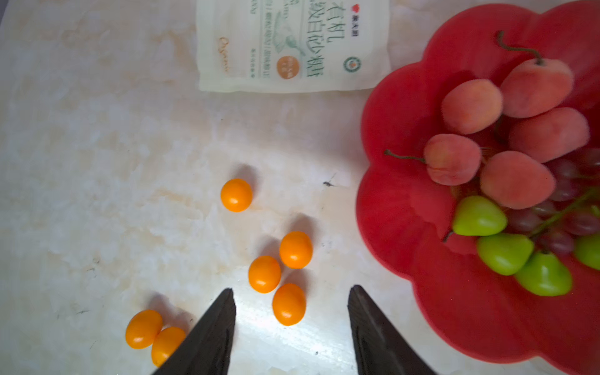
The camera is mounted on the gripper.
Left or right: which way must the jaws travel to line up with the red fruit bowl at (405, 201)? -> right
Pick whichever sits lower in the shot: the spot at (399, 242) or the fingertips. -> the fingertips
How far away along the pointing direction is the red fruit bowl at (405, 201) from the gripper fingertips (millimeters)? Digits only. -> 109
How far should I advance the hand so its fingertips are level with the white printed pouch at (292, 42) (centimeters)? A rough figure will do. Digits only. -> 21
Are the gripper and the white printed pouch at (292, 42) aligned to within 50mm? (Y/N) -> N
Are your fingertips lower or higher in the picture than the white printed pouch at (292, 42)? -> lower
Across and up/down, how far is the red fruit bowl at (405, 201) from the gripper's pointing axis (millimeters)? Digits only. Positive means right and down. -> [111, 21]
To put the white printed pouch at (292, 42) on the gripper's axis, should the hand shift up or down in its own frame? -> up
